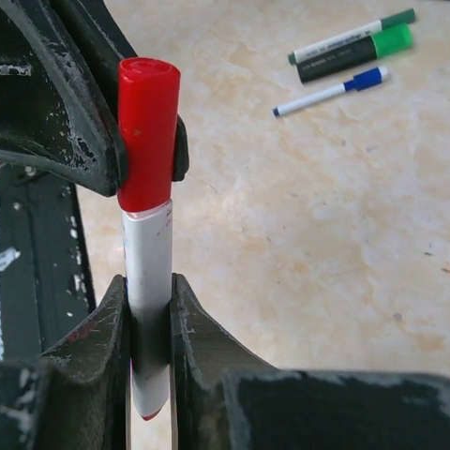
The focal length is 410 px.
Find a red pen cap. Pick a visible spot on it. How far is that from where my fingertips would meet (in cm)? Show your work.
Where the fingertips would meet: at (155, 284), depth ≈ 14.9 cm
Red pen cap: at (147, 75), depth ≈ 7.5 cm
Ahead = object depth - fingertip depth = 7.5 - 14.9 = -7.4 cm
Right of the fingertips ≈ 0.1 cm
Down from the fingertips ≈ -4.9 cm
Straight-line distance = √(ahead² + right² + down²) = √((-7.4)² + 0.1² + (-4.9)²) = 8.9 cm
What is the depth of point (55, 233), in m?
0.487
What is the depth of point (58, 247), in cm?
47.9
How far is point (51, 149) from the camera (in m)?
0.100
